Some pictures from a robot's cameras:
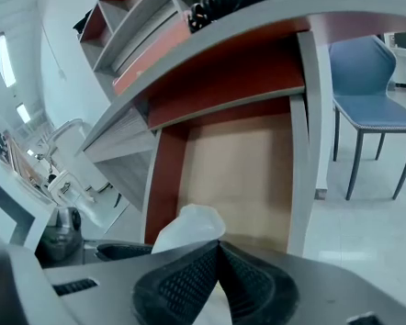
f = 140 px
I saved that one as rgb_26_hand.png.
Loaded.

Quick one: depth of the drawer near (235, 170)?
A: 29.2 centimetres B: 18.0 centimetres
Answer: B
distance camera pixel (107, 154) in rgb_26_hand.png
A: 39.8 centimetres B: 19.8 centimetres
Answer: A
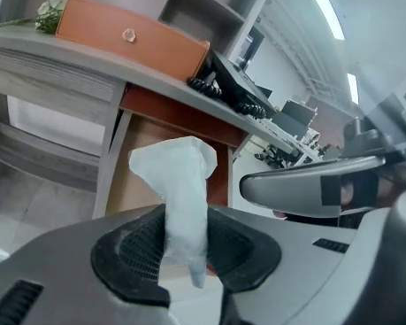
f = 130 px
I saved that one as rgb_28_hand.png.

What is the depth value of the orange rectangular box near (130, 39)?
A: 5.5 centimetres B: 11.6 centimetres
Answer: B
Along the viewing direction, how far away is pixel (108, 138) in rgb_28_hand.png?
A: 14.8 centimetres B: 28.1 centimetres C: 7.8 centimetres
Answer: A
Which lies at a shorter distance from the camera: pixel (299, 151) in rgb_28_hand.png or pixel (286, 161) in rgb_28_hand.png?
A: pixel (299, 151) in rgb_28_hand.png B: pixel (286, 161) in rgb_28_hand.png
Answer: A
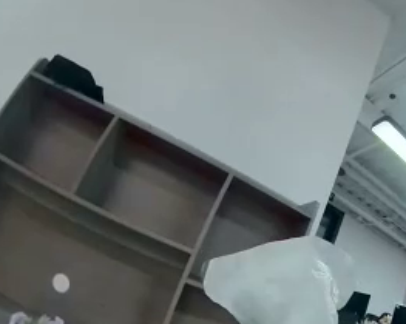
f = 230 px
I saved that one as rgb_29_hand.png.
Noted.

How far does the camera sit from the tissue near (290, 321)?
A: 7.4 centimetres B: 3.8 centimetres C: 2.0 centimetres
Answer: A
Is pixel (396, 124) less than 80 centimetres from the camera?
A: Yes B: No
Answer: B
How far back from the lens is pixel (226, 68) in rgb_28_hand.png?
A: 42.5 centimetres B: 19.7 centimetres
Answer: B
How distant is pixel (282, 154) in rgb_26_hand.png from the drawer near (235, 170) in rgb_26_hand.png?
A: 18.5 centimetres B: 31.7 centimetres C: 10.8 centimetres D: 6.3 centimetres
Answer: D
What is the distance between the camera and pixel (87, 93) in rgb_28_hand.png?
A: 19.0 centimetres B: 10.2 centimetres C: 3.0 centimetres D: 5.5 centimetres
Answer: B
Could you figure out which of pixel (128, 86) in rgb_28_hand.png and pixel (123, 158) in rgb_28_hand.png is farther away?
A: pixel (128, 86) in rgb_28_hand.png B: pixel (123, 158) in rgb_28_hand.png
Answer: B
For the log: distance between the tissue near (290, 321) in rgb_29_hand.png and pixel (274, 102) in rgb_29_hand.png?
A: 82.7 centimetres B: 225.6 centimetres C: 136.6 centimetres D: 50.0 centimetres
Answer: A
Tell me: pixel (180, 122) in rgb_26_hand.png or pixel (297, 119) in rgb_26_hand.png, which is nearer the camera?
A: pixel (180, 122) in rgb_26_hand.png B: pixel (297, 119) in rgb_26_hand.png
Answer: B
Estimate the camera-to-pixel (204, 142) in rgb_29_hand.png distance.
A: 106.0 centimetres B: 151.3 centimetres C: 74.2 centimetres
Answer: C
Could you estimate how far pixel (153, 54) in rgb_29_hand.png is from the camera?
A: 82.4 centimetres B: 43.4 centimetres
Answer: A
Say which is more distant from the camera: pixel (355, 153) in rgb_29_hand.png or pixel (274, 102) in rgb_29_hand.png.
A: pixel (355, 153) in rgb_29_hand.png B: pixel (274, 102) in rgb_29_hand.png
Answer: A
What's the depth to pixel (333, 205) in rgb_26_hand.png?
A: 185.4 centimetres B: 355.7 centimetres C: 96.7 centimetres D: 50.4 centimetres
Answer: D
